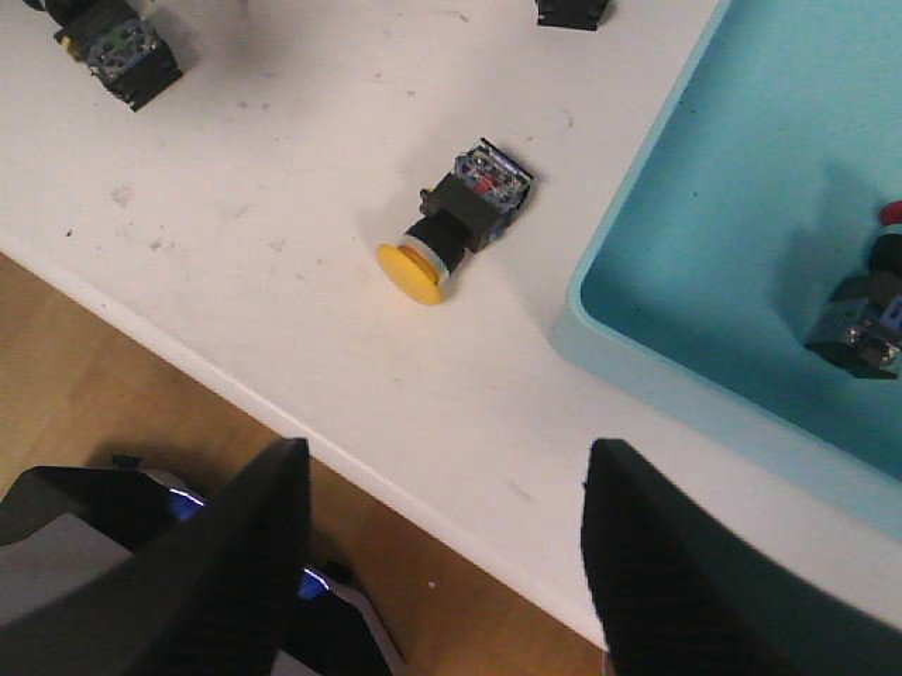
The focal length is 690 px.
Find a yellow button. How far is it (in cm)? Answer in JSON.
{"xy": [405, 268], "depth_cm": 31.9}
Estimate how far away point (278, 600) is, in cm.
9.9
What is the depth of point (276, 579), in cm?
9.7
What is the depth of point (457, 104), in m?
0.369
